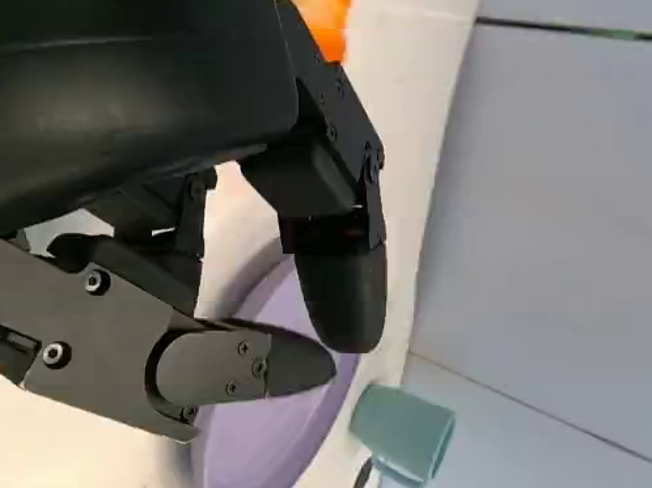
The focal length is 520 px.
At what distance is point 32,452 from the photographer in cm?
19.4

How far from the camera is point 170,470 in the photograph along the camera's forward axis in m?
0.284

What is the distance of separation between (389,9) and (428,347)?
0.411 meters

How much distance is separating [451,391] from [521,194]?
259 mm

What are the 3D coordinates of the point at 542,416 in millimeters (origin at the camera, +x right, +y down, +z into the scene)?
(240, 193, 572)

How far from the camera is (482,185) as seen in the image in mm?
542

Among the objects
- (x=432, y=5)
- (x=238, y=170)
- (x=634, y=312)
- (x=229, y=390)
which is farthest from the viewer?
(x=634, y=312)

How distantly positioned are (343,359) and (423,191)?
0.215m

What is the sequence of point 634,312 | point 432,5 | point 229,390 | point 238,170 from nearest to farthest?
1. point 229,390
2. point 238,170
3. point 432,5
4. point 634,312

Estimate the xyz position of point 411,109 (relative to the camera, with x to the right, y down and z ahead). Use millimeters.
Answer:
(71, -113, 439)

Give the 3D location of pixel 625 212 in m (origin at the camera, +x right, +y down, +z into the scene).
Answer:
(0.271, -0.028, 0.476)

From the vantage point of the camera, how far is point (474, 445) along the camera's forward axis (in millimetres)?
632

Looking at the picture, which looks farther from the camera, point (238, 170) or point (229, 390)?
point (238, 170)

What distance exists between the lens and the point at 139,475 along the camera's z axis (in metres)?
0.259

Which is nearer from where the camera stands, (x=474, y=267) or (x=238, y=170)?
(x=238, y=170)

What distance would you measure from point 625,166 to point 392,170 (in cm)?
21.1

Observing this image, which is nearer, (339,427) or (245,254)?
(245,254)

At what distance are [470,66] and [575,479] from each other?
46.1 cm

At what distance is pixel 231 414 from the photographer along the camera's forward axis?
310 mm

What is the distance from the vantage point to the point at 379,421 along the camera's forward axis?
52.4 cm

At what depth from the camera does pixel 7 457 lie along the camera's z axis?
0.184m

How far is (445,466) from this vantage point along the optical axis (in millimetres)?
664

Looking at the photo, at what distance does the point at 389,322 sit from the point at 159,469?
33.0cm
